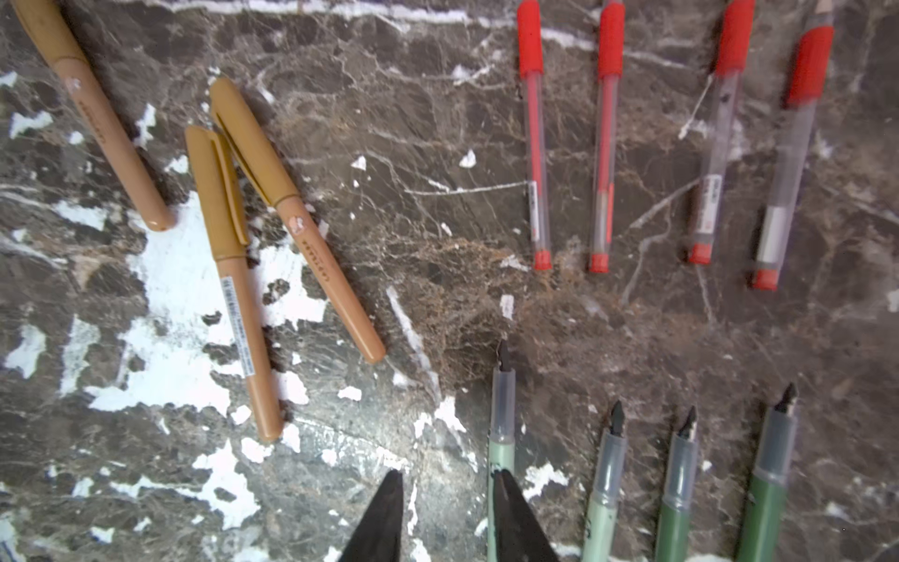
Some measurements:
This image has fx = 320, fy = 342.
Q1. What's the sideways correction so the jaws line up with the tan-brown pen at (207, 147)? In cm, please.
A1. It comes to 10.8 centimetres to the left.

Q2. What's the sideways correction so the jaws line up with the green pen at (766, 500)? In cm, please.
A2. It comes to 14.8 centimetres to the right.

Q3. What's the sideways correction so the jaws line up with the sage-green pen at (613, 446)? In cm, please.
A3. It comes to 7.7 centimetres to the right.

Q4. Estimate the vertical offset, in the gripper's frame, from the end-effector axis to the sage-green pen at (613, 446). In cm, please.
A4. Shift 4.1 centimetres down.

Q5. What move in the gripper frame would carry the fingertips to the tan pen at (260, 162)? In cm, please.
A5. Move 8.4 centimetres to the left, 6.9 centimetres up and 8.5 centimetres forward.

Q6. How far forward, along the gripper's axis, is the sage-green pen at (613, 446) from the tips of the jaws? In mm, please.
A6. Approx. 37 millimetres.

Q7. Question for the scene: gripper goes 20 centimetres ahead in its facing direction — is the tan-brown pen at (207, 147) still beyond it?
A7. Nope.

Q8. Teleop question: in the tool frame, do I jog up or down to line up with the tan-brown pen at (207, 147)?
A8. Move the gripper up.

